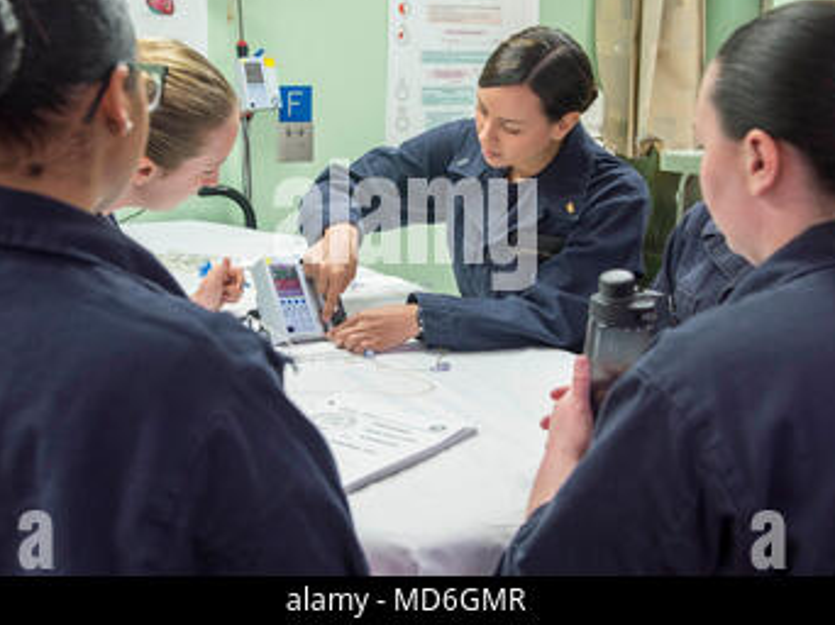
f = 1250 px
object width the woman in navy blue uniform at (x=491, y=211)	1.4 feet
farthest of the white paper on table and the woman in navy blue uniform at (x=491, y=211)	the woman in navy blue uniform
